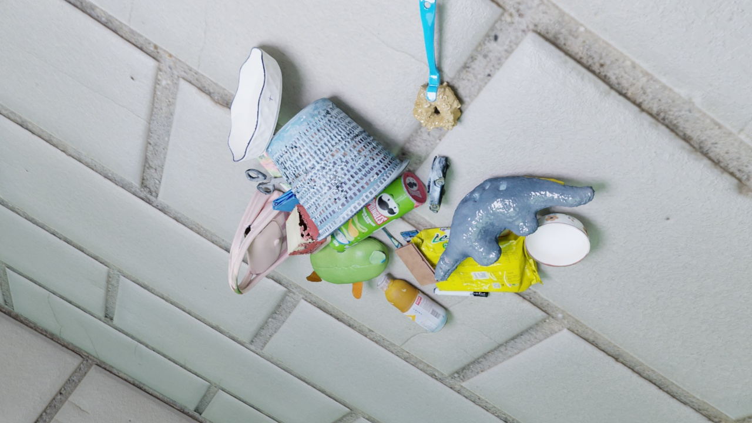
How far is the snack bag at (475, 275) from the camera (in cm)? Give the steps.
Endpoints: (411, 239), (541, 281)
Physical span ≈ 28.5 cm
Apparent span = √((541 - 411)² + (281 - 239)²) = 137 px
Focal length ≈ 540 px
Distance from the camera = focal length × physical span / apparent span = 540 × 28.5 / 137 = 112.3 cm
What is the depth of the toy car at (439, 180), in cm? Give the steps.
Endpoints: (442, 155), (431, 211)
Physical span ≈ 10.8 cm
Apparent span = √((442 - 431)² + (211 - 155)²) = 57 px
Distance from the camera = focal length × physical span / apparent span = 540 × 10.8 / 57 = 102.3 cm
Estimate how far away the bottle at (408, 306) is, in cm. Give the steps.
Endpoints: (378, 278), (444, 325)
Physical span ≈ 19.6 cm
Apparent span = √((444 - 378)² + (325 - 278)²) = 81 px
Distance from the camera = focal length × physical span / apparent span = 540 × 19.6 / 81 = 130.7 cm
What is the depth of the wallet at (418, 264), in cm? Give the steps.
Endpoints: (403, 245), (432, 284)
Physical span ≈ 10.3 cm
Apparent span = √((432 - 403)² + (284 - 245)²) = 49 px
Distance from the camera = focal length × physical span / apparent span = 540 × 10.3 / 49 = 113.5 cm
